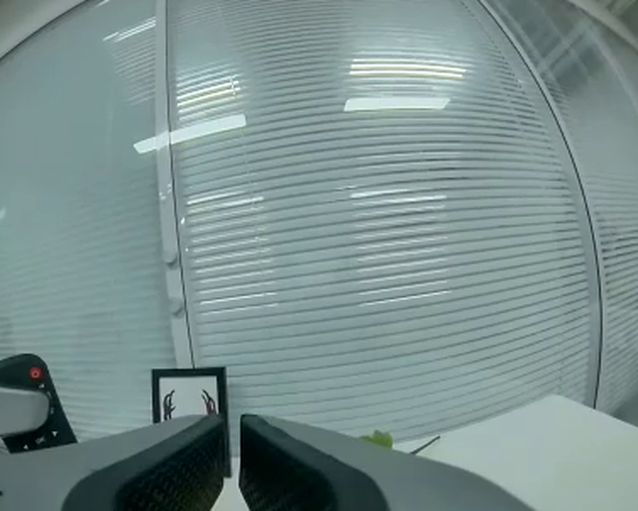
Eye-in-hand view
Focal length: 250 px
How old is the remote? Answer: I can't tell the remote's age from a photo.
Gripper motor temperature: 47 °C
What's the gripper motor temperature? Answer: 47 °C
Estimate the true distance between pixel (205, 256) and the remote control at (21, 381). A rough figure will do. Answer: 42 centimeters
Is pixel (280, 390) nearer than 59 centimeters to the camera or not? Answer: yes
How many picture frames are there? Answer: There is one picture frame.
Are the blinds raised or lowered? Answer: The blinds are lowered.
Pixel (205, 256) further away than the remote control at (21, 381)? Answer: yes
